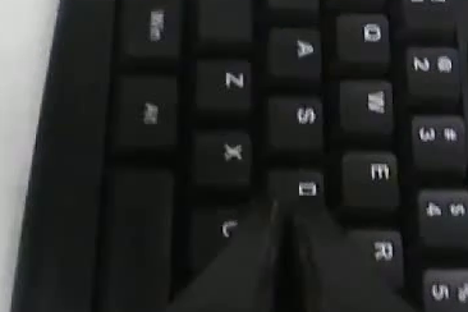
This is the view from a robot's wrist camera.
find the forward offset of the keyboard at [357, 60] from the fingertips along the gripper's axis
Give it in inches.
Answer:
2.5
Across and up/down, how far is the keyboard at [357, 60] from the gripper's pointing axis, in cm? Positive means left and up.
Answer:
(-2.1, 2.3)
